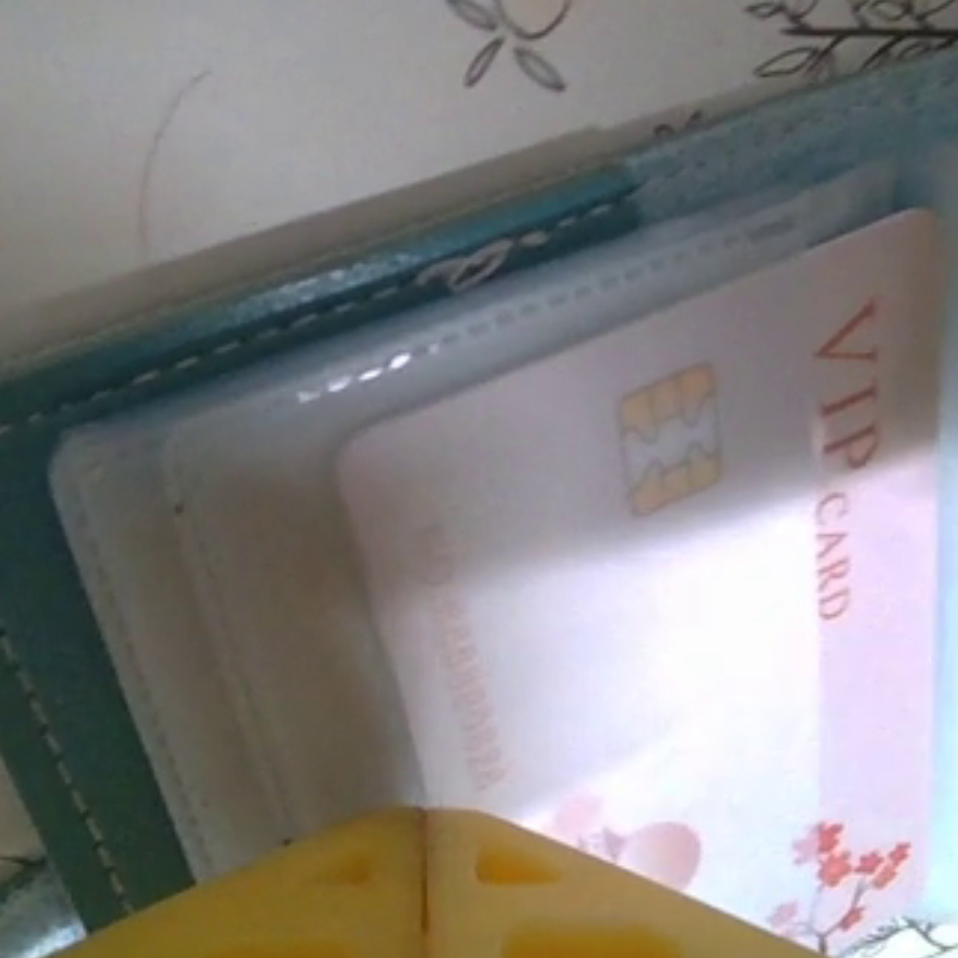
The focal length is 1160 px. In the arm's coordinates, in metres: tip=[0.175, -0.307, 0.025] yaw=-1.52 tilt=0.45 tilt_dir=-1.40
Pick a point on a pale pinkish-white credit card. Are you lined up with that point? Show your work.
Pale pinkish-white credit card: at (651, 550)
Where the gripper would land: (361, 773)
Offset right in the picture ≈ 0.023 m
Offset up in the picture ≈ 0.022 m
Picture right, in the arm's axes = (cos(yaw), sin(yaw)) = (cos(-1.52), sin(-1.52)) = (0.051, -0.999)
Picture up, in the arm's axes = (-sin(yaw), cos(yaw)) = (0.999, 0.051)
Move = offset right · picture right + offset up · picture up = 0.023 · (0.051, -0.999) + 0.022 · (0.999, 0.051) = (0.023, -0.022) m
New position = tip + move = (0.175, -0.307) + (0.023, -0.022) = (0.198, -0.329) m
Length of the move = √(0.023² + (-0.022)²) = 0.032 m
Lined up (within 0.02 m)? 0.032 ≥ 0.02, so no
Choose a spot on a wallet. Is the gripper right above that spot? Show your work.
Wallet: at (704, 496)
Where the gripper would land: (361, 773)
Offset right in the picture ≈ 0.028 m
Offset up in the picture ≈ 0.026 m
Picture right, in the arm's axes = (cos(yaw), sin(yaw)) = (cos(-1.52), sin(-1.52)) = (0.051, -0.999)
Picture up, in the arm's axes = (-sin(yaw), cos(yaw)) = (0.999, 0.051)
Move = offset right · picture right + offset up · picture up = 0.028 · (0.051, -0.999) + 0.026 · (0.999, 0.051) = (0.027, -0.027) m
New position = tip + move = (0.175, -0.307) + (0.027, -0.027) = (0.202, -0.334) m
Length of the move = √(0.027² + (-0.027)²) = 0.038 m
Lined up (within 0.02 m)? 0.038 ≥ 0.02, so no
